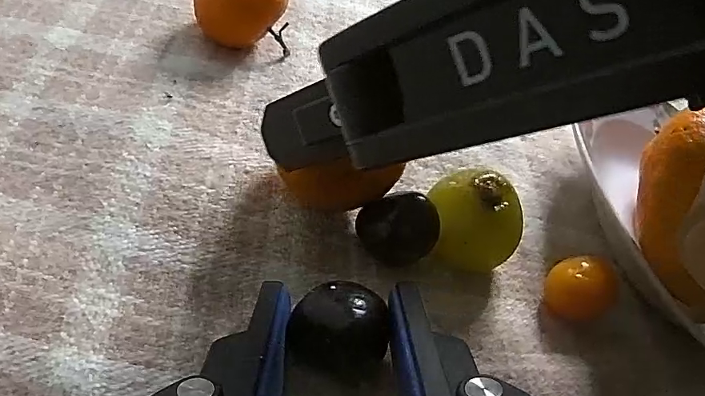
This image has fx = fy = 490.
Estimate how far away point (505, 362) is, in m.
0.137
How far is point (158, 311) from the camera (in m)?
0.112
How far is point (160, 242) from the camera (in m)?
0.125
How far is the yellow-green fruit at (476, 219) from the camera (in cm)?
15.5
